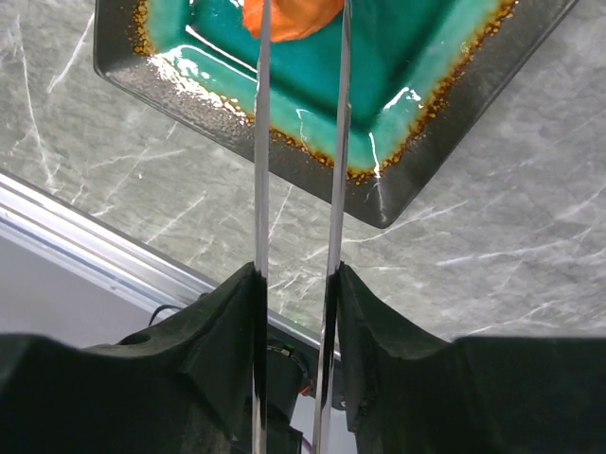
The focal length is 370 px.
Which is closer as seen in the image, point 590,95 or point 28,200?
point 590,95

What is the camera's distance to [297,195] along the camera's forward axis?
27.0 centimetres

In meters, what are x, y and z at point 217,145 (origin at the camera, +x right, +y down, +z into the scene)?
(-0.065, -0.056, 0.261)

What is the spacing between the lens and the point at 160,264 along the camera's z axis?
0.353 meters

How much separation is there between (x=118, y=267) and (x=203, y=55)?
0.814ft

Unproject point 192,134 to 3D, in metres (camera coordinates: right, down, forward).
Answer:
(-0.082, -0.063, 0.261)

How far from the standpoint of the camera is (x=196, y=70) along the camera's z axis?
217 millimetres

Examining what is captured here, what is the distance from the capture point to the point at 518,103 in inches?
7.87

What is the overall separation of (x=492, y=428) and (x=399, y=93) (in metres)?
0.194

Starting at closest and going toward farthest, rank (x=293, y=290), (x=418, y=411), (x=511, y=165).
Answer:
(x=418, y=411) < (x=511, y=165) < (x=293, y=290)

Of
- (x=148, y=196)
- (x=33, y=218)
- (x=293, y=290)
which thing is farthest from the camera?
(x=33, y=218)

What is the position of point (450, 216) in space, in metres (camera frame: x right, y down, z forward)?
(0.094, -0.006, 0.250)

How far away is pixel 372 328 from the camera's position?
0.083m

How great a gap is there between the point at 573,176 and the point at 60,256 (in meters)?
0.452

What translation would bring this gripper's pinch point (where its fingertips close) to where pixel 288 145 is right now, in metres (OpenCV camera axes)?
(-0.008, -0.067, 0.078)

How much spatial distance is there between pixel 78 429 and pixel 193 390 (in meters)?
0.028

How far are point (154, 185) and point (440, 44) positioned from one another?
8.97 inches

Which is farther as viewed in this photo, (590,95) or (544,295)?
(544,295)

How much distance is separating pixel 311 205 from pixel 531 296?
17.7 centimetres

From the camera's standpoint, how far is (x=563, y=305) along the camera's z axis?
0.890ft

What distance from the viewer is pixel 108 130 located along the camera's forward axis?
275 millimetres

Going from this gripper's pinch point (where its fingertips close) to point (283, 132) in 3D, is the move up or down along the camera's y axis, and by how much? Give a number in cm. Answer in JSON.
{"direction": "up", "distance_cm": 7.4}

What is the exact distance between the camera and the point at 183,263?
13.58 inches

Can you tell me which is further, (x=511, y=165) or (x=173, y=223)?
(x=173, y=223)

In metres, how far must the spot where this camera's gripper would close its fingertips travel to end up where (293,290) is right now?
0.186

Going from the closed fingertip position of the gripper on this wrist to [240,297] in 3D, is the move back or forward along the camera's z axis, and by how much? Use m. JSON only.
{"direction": "back", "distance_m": 0.041}

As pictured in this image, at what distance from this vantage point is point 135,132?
271 millimetres
